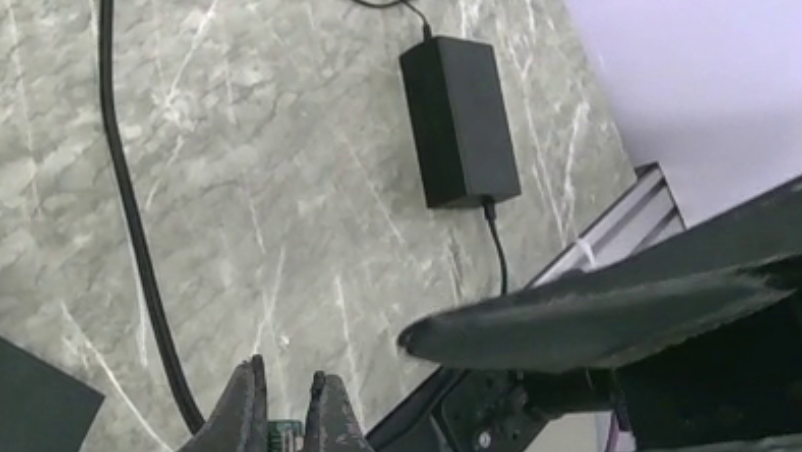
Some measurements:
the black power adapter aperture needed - 6.3 cm
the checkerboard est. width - checkerboard not found
